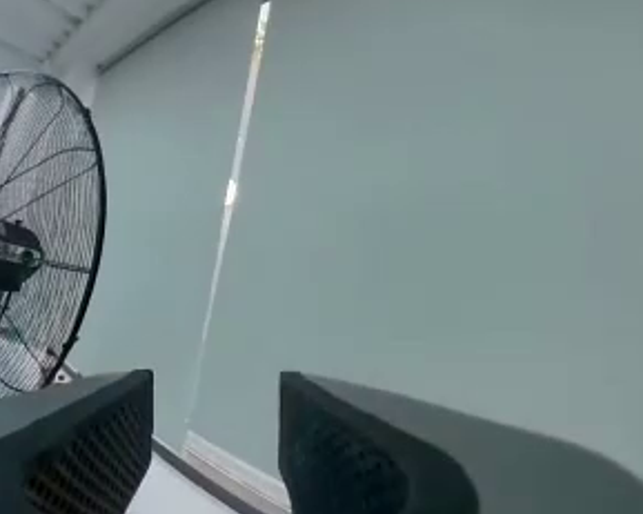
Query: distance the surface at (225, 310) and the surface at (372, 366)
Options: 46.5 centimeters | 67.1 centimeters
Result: 46.5 centimeters
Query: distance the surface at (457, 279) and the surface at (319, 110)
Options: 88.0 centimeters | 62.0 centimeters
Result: 62.0 centimeters
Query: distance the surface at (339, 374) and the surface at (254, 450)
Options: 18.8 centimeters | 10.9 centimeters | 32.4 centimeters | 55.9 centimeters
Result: 32.4 centimeters
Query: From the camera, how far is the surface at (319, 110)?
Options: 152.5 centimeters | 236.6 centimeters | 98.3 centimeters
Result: 98.3 centimeters
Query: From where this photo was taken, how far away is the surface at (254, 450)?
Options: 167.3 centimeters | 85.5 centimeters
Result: 85.5 centimeters
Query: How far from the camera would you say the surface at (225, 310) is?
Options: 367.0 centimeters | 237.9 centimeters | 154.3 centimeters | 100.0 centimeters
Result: 100.0 centimeters
